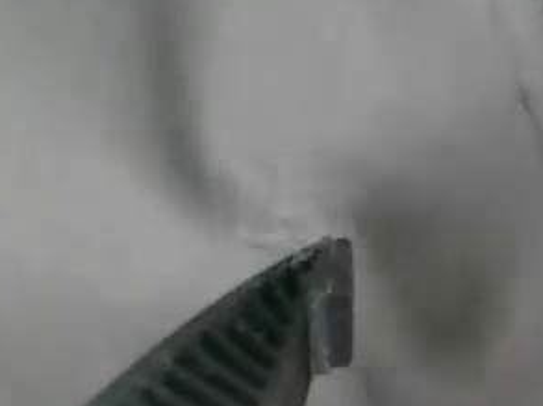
**Looking at this photo, would you say the folded dark olive shirt at (175, 0) is nearer to the camera than point (278, 388)? Return JSON.**
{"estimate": false}

**In this photo, does point (479, 76) lie less than 33 cm from the point the shot was taken from? Return JSON.**
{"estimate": true}

**Give an estimate of the distance between point (278, 388) and the folded dark olive shirt at (175, 0). Report lengths in centimeters. Return JSON.**
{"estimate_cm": 7.1}

**How far into the scene is point (293, 177), counting from the camera? Report lengths in centimeters. Return JSON.**
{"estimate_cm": 15.3}

**Please report the distance between the lens and point (243, 58). Report lengths in centimeters. Return JSON.**
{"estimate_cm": 14.6}

**Point (412, 23) is how far from point (479, 76)? Report lengths in centimeters. Return JSON.**
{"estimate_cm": 1.6}

**So how far away from us is point (125, 19) in this picture? Report lengths in centimeters. Return JSON.**
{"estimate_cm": 14.4}

